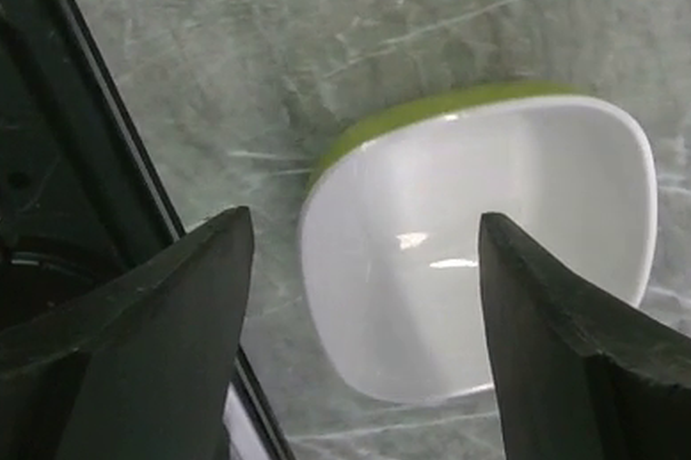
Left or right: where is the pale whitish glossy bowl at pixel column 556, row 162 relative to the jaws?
Right.
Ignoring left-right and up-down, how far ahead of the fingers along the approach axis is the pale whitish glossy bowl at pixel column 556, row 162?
5.2 cm.
